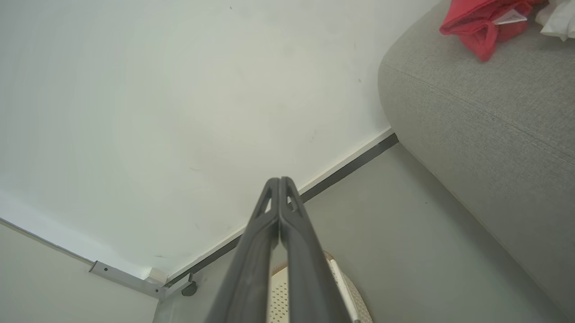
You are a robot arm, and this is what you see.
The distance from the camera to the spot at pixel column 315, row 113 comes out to 61.3 cm.
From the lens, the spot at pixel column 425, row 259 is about 45.3 cm away.
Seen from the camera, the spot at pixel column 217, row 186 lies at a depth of 72.7 cm.
